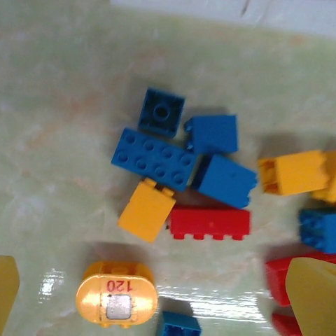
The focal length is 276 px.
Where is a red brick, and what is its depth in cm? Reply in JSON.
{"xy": [210, 222], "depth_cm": 21.5}
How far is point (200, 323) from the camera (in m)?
0.25
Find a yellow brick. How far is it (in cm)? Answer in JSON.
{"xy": [147, 209], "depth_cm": 21.2}
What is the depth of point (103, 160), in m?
0.24
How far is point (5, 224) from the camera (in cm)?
23.6
